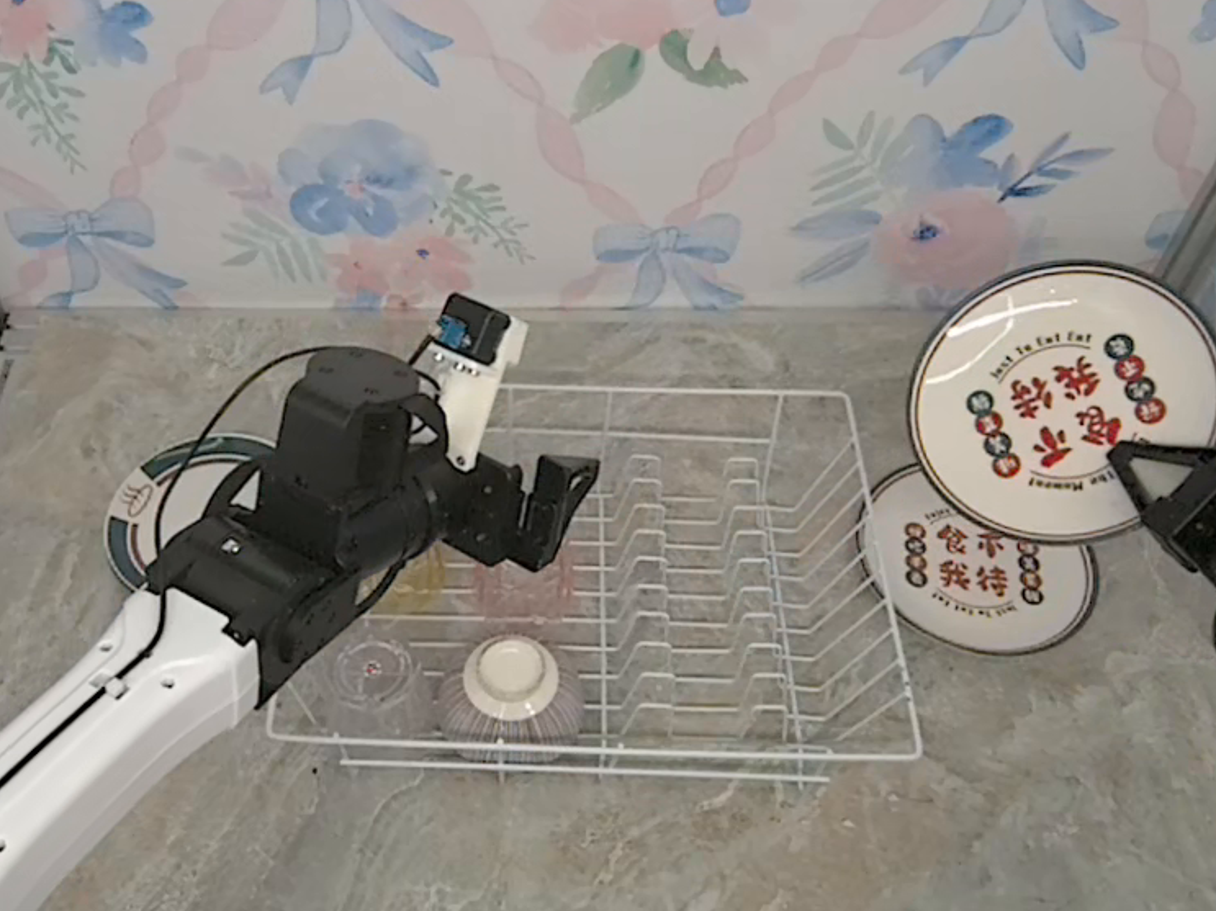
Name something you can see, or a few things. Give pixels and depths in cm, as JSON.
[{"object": "clear glass cup", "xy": [372, 671], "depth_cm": 86.1}, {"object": "white wire dish rack", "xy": [712, 596], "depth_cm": 102.5}, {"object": "striped ceramic bowl", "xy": [511, 679], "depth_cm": 89.3}]
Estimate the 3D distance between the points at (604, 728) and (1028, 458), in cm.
36.1
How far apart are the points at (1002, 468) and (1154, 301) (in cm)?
14.4
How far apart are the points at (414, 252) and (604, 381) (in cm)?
22.9
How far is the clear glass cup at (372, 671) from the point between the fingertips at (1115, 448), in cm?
52.3
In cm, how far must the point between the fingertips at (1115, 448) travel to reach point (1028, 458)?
5.4
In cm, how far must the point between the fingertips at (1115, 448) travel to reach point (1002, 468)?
7.1
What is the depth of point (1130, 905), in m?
0.872
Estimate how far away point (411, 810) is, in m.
0.913
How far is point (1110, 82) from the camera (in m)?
1.059
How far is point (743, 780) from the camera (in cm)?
92.7
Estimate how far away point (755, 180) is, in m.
1.140
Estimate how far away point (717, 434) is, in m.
1.138
